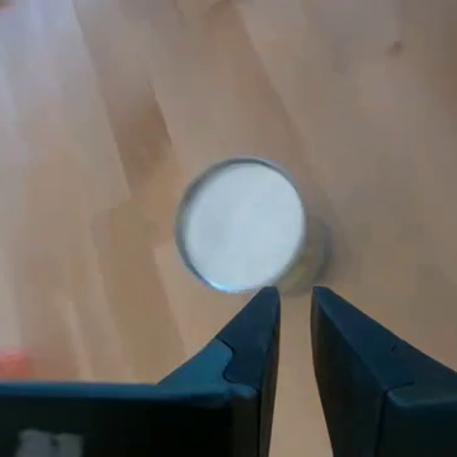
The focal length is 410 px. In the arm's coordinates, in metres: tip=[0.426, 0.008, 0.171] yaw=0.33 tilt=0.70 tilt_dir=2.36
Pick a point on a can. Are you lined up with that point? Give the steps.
Can: pixel (249, 236)
Spot straight below the gripper: (364, 328)
Error right in the picture ≈ -0.042 m
Error up in the picture ≈ 0.041 m
Picture right, in the arm's axes = (cos(yaw), sin(yaw)) = (cos(0.33), sin(0.33)) = (0.946, 0.324)
Picture up, in the arm's axes = (-sin(yaw), cos(yaw)) = (-0.324, 0.946)
Move = error right × picture right + error up × picture up = -0.042 × (0.946, 0.324) + 0.041 × (-0.324, 0.946) = (-0.053, 0.025) m
New position = tip + move = (0.426, 0.008) + (-0.053, 0.025) = (0.373, 0.033) m
Length of the move = √((-0.053)² + 0.025²) = 0.059 m
Lined up (within 0.02 m)? 0.059 ≥ 0.02, so no
